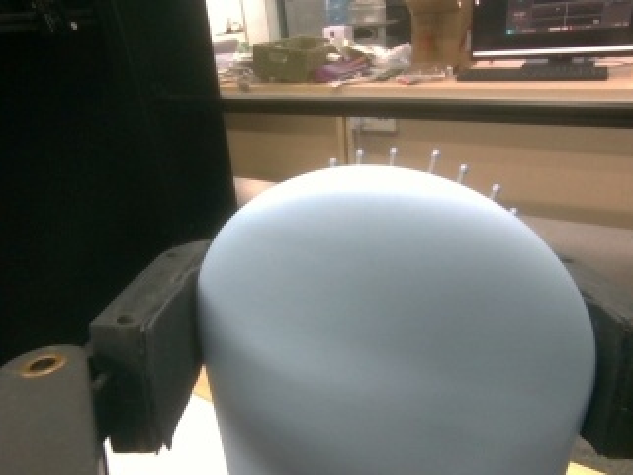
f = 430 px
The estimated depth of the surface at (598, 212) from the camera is 1.35 metres.
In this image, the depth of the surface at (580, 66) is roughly 1.39 metres.
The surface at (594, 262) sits 1.76 metres from the camera.
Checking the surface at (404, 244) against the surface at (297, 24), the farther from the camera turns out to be the surface at (297, 24).
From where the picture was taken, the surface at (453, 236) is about 0.07 metres away.
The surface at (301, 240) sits 0.07 metres from the camera.
